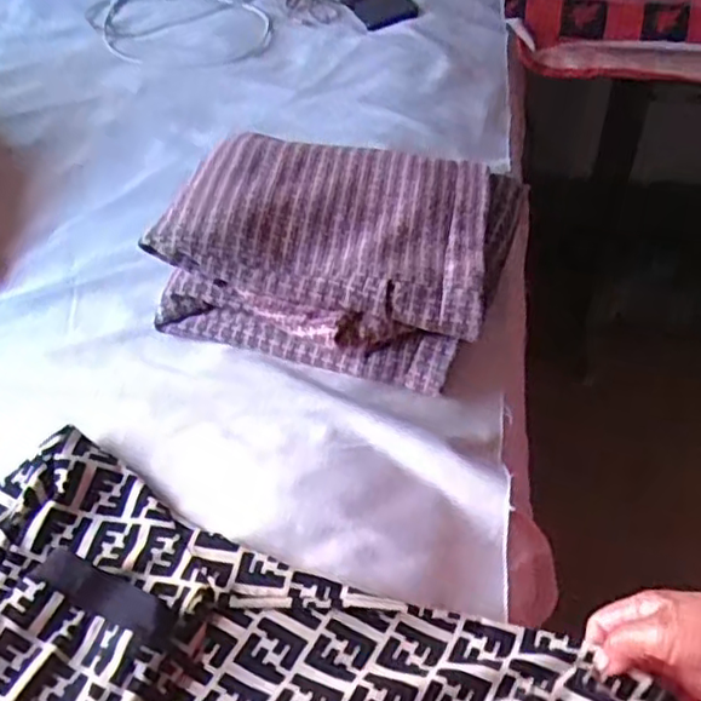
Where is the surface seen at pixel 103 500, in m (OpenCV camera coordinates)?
(-0.181, 0.110, 0.556)

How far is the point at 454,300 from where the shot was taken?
0.590 m

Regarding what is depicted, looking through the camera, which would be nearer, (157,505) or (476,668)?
(476,668)

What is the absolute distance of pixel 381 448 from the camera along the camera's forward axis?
1.908 feet

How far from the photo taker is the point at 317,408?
23.48 inches

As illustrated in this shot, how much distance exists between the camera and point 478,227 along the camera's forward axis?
0.663 meters

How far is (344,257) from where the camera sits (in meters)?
0.610

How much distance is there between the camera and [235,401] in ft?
1.998

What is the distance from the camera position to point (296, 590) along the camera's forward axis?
0.494m

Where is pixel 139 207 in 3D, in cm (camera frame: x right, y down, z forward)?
(-22.7, -15.4, 81.6)

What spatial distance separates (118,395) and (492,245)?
34.3 cm

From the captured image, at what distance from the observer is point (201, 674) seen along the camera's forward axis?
0.465 m

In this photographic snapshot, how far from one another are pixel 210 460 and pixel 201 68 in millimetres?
628

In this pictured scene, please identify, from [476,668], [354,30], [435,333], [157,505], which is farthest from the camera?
[354,30]

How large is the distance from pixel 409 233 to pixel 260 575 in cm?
30.3

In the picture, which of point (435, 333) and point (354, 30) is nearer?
point (435, 333)

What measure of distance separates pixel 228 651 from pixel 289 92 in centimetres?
69.0

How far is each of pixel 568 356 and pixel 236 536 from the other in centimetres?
136.8

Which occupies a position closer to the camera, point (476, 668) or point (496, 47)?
point (476, 668)

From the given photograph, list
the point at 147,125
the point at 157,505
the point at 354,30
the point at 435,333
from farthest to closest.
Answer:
the point at 354,30 → the point at 147,125 → the point at 435,333 → the point at 157,505

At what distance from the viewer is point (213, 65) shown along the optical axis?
99.7 centimetres

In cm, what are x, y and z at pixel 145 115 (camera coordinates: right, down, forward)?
(-25.3, -29.1, 93.8)

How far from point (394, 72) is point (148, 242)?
1.575 feet
